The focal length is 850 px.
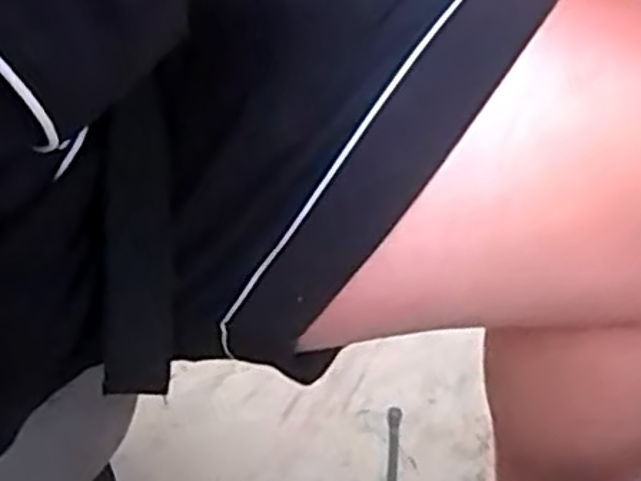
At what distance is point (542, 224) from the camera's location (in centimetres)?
37.0

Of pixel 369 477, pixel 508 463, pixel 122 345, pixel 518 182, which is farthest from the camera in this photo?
pixel 369 477

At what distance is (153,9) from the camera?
239mm

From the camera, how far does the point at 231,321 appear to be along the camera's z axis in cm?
41.2

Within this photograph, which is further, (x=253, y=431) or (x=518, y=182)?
(x=253, y=431)

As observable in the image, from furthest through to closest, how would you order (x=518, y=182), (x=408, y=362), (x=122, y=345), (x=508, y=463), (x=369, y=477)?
(x=408, y=362)
(x=369, y=477)
(x=508, y=463)
(x=122, y=345)
(x=518, y=182)

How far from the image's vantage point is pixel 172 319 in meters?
0.397

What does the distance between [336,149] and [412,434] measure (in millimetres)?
541

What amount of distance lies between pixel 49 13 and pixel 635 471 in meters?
0.443

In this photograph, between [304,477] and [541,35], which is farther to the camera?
[304,477]

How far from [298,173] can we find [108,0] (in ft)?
0.542

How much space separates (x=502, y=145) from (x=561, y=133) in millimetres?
23

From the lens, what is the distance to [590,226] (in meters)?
0.366

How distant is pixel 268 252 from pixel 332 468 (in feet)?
1.635

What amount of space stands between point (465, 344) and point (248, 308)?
55.6 centimetres

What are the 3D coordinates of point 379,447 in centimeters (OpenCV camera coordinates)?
(5.6, 20.1, 85.6)

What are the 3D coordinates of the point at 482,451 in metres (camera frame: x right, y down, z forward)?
(0.153, 0.200, 0.849)

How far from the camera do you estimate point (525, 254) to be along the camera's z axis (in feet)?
1.253

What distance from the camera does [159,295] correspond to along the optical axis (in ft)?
1.269

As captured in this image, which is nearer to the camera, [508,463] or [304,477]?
[508,463]

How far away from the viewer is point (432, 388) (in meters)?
0.899

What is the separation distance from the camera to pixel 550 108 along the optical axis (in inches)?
13.87

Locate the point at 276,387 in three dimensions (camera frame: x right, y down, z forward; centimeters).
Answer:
(-4.7, 15.2, 90.0)
